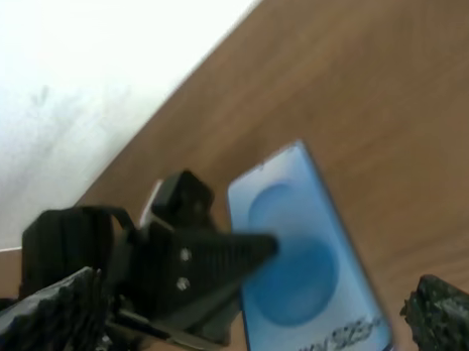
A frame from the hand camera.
Figure out whether the phone at (311, 306) lies left or right of the hand.

right

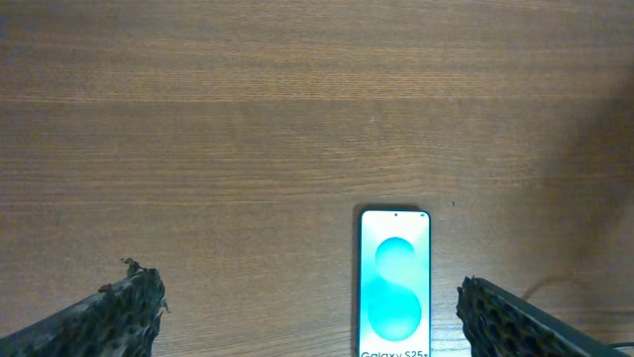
Figure out whether the phone at (394, 229) lies left or right of the hand.

right

